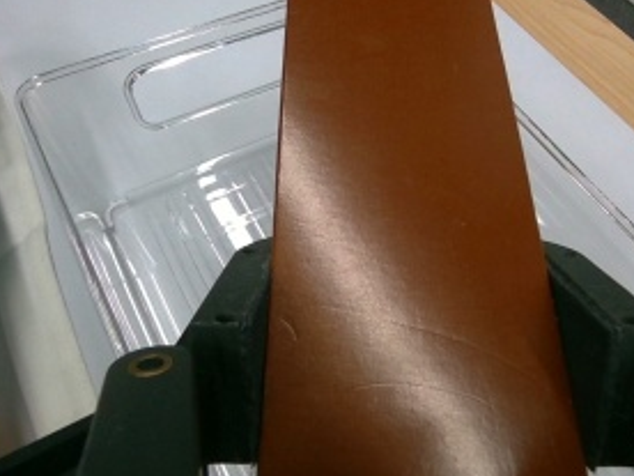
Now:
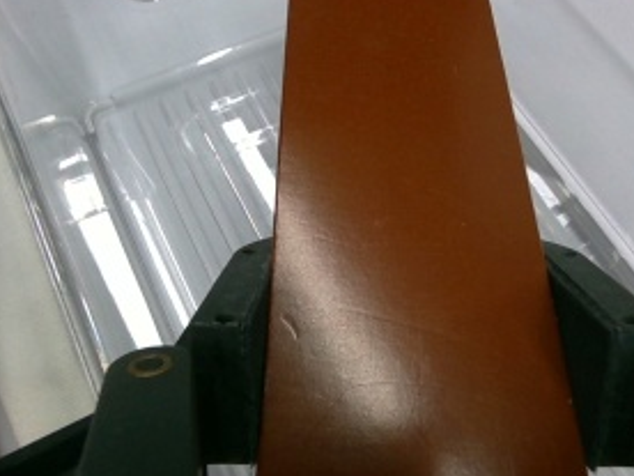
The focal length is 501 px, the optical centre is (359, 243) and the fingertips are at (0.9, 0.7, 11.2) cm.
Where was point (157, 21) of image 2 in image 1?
[165, 142]
